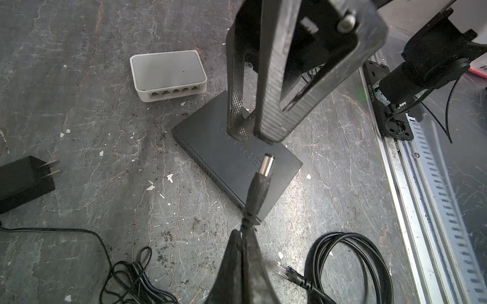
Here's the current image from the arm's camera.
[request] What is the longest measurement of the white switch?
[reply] around 10 cm
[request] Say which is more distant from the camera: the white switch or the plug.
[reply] The white switch, by depth.
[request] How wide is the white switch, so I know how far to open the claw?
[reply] That'd be about 7 cm.
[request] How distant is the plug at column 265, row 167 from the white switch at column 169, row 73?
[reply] 25 cm
